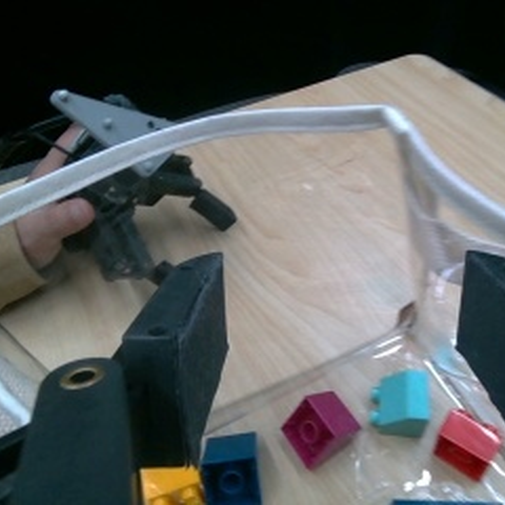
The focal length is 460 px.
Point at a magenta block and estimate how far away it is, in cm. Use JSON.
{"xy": [322, 426], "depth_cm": 27.5}
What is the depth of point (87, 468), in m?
0.05
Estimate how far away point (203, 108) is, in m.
1.41
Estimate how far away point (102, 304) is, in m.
0.37
